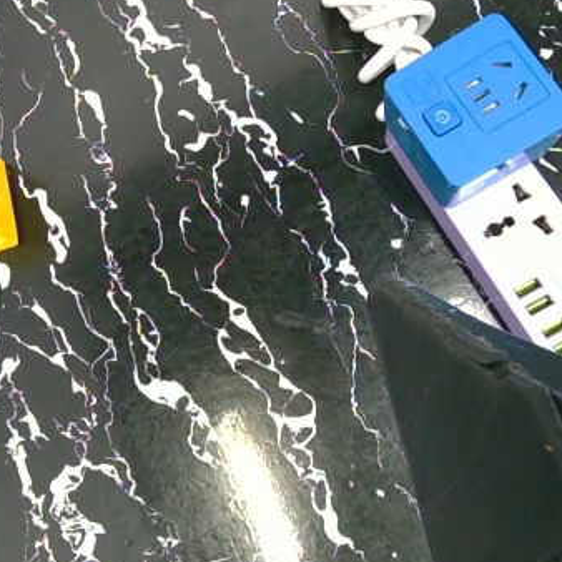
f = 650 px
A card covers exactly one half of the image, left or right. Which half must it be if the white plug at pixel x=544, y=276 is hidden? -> Right.
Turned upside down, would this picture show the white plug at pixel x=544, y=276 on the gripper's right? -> No.
